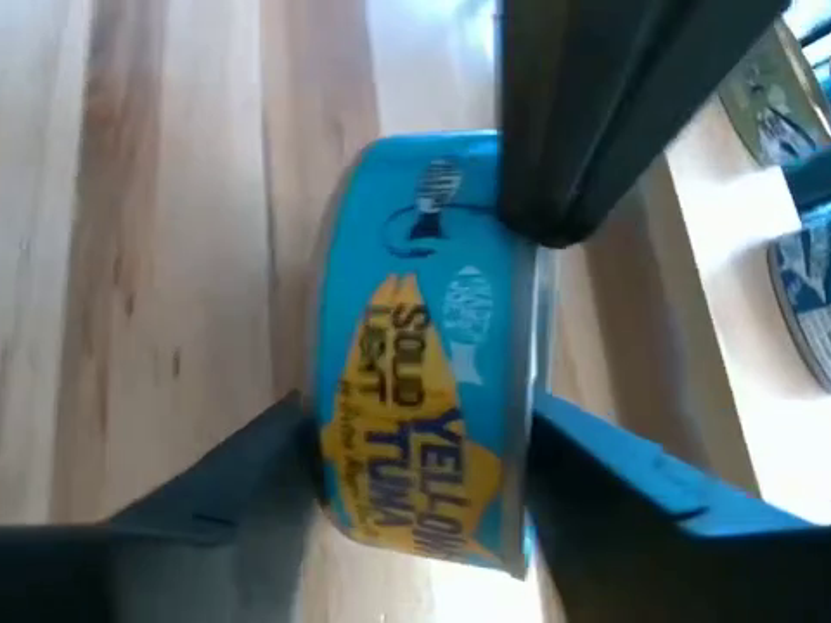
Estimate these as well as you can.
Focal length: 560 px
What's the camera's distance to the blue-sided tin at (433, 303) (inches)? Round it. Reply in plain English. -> It's roughly 3 inches from the lens.
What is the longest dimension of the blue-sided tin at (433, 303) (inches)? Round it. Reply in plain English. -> It measures roughly 3 inches.
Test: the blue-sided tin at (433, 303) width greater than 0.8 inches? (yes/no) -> Yes
